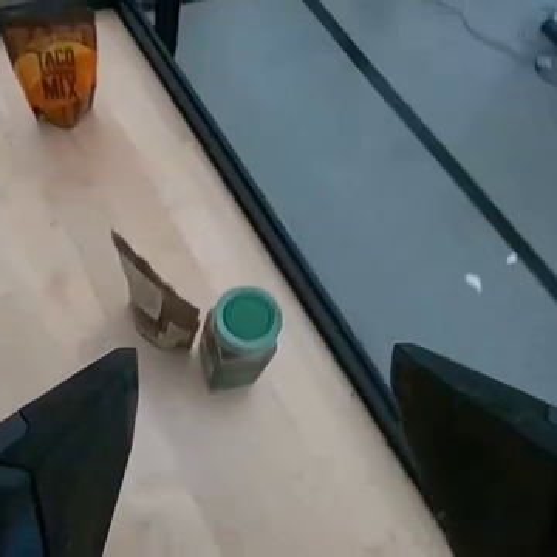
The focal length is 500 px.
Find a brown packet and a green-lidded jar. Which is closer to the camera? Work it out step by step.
Brown packet: pixel (50, 33), depth ≈ 42.2 cm
Green-lidded jar: pixel (243, 325), depth ≈ 32.3 cm
Depths: 32.3 < 42.2
Closer to the camera: green-lidded jar
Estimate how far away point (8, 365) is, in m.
0.399
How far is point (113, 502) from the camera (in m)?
0.089
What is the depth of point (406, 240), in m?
1.528
